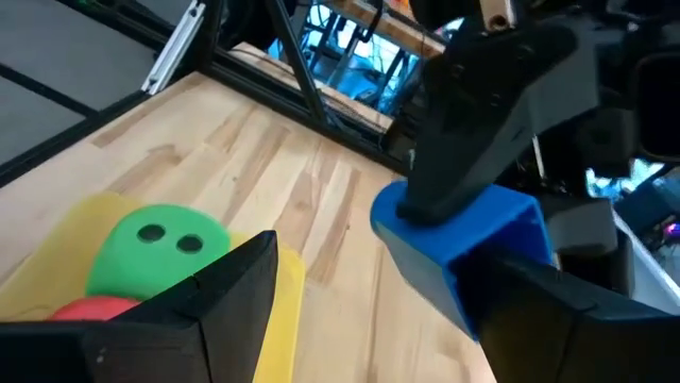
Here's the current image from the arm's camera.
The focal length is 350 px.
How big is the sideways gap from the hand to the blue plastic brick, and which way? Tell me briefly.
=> Probably 32 millimetres right.
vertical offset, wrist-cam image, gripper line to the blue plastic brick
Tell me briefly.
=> 16 millimetres up.
